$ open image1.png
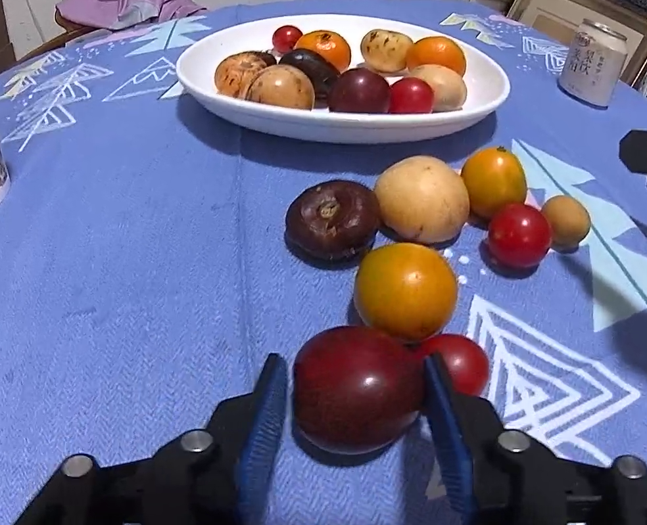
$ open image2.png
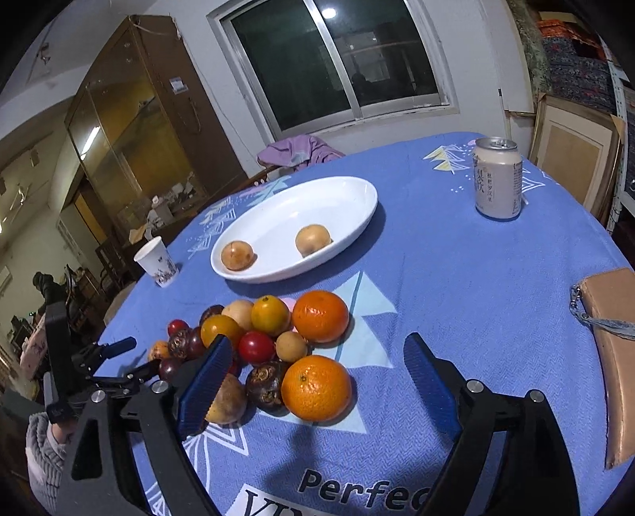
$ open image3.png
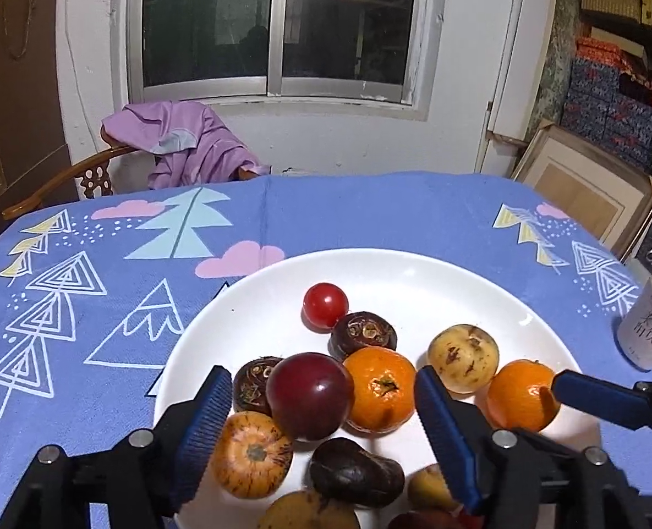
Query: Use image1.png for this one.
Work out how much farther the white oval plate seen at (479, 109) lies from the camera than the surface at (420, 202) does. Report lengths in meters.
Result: 0.043
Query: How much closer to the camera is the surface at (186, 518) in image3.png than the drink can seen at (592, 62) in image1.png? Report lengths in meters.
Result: 0.215
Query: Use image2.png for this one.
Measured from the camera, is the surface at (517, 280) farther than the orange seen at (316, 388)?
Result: Yes
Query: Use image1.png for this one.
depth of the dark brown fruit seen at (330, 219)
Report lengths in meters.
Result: 0.172
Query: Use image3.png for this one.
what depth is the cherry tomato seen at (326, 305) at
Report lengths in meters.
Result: 0.217
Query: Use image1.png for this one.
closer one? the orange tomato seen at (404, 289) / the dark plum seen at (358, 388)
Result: dark plum
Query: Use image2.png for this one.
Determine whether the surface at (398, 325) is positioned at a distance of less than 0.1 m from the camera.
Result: No
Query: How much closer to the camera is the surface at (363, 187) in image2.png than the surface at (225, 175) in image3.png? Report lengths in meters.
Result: 0.416
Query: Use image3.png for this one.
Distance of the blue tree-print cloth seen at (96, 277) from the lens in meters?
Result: 0.258
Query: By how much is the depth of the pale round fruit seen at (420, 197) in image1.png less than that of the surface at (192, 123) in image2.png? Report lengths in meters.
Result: 0.866
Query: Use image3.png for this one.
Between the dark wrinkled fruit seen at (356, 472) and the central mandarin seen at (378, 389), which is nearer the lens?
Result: dark wrinkled fruit
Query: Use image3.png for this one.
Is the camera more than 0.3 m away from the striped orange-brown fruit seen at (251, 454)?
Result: No
